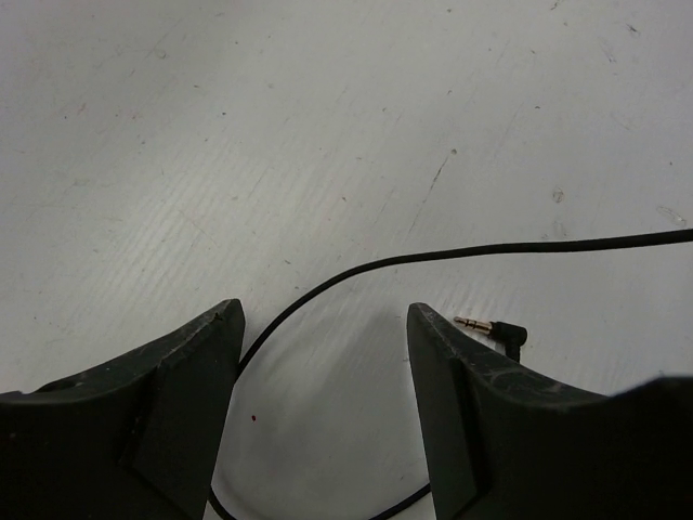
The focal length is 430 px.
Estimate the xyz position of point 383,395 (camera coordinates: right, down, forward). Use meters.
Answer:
(0.017, 0.049, 0.157)

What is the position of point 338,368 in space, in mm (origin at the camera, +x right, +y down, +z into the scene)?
(0, 39, 159)

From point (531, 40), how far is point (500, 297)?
0.411 ft

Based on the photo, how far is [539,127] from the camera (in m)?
0.188

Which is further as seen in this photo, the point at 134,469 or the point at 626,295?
the point at 626,295

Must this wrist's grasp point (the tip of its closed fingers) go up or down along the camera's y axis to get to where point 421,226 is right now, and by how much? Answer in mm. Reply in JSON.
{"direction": "up", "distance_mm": 32}

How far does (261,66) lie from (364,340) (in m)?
0.126

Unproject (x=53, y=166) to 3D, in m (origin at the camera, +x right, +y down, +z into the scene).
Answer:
(-0.114, -0.039, 0.168)

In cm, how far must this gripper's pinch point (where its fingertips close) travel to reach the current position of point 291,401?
3.6

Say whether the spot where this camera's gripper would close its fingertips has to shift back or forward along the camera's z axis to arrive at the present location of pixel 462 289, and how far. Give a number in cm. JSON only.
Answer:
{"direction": "forward", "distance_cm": 1.9}

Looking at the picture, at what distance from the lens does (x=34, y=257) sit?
0.159 m

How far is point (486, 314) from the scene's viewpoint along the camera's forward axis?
16.7 cm

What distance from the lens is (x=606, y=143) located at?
0.621 feet

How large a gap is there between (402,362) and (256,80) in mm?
133

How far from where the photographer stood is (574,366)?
0.542 ft

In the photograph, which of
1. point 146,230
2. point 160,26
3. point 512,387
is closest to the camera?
point 512,387

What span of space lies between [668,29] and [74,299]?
294 mm

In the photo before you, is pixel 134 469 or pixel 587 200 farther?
pixel 587 200

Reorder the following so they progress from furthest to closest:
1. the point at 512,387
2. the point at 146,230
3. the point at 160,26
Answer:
the point at 160,26, the point at 146,230, the point at 512,387

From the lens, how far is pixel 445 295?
16.8 centimetres

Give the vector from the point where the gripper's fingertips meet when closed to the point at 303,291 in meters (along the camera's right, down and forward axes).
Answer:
(-0.008, -0.006, 0.015)

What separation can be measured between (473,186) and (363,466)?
119 mm

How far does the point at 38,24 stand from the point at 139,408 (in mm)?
191

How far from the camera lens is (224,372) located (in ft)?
0.427

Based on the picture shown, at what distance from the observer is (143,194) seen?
16.8 cm

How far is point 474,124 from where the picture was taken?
0.186 metres
